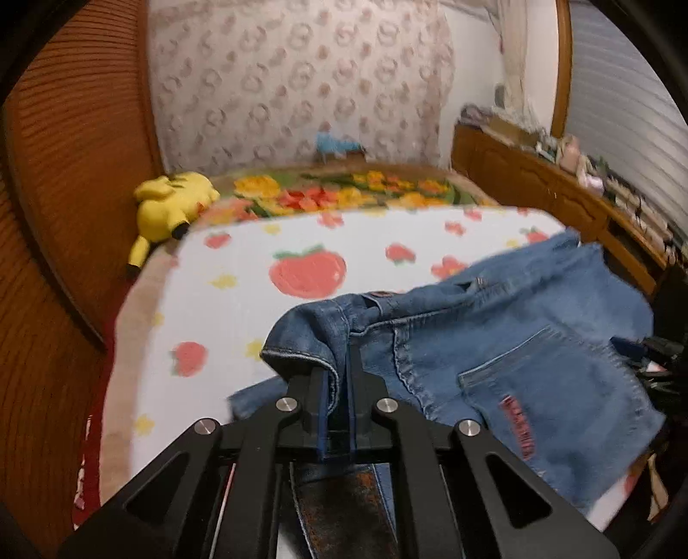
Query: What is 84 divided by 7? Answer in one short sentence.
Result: 84 divided by 7 is 12.
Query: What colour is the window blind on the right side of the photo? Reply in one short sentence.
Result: The window blind is grey.
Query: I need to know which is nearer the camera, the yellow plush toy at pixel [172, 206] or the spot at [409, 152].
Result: the yellow plush toy at pixel [172, 206]
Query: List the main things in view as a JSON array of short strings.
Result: ["denim garment", "bed", "patterned bedsheet", "plush toy", "curtain", "wooden cabinet", "window blind", "black gripper"]
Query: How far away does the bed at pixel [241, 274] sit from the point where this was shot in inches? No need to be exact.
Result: 11 in
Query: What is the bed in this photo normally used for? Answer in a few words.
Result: Sleeping and resting.
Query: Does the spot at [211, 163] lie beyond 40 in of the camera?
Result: yes
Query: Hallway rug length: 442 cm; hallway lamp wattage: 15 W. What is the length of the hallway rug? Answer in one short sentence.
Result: The hallway rug is 442 cm long.
